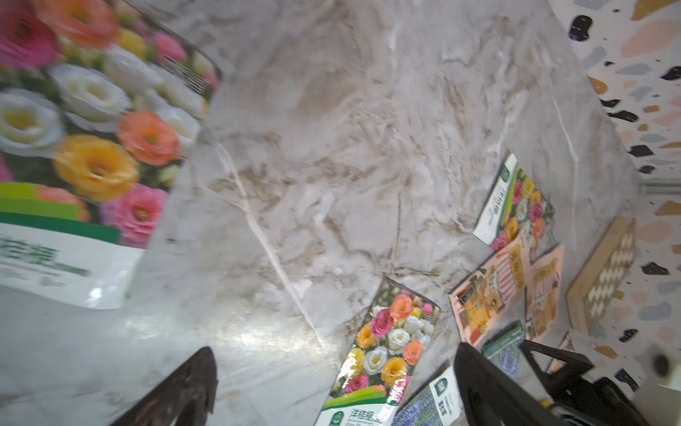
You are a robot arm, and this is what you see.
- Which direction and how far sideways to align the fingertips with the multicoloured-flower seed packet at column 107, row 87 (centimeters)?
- 13.9 cm left
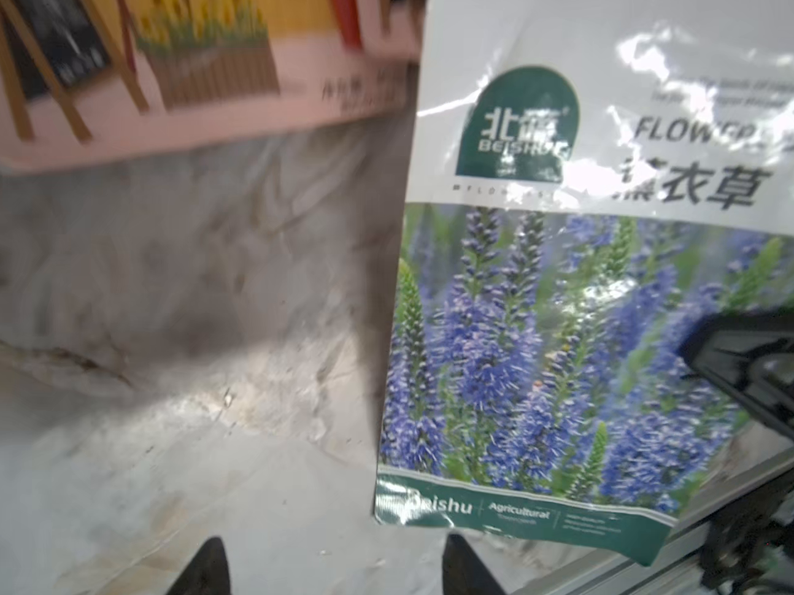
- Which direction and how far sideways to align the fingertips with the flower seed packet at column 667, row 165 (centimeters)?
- 7.3 cm right
